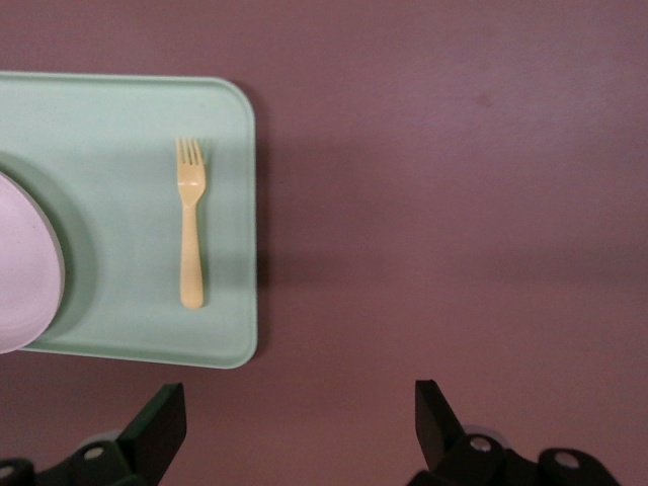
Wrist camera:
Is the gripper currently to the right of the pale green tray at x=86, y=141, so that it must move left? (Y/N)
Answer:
Y
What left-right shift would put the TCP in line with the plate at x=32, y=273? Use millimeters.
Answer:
It comes to 274 mm left.
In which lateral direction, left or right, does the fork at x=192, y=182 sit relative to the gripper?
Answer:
My answer: left.
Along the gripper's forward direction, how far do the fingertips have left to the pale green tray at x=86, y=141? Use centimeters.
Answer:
19.6 cm in the pointing direction.
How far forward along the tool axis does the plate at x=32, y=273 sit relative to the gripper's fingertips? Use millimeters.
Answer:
Roughly 220 mm.
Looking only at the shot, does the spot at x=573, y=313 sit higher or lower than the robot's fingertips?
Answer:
The spot at x=573, y=313 is higher in the shot.
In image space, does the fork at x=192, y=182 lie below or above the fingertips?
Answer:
The fork at x=192, y=182 appears above the fingertips in the picture.
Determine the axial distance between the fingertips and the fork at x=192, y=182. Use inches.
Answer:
About 7.4 in.
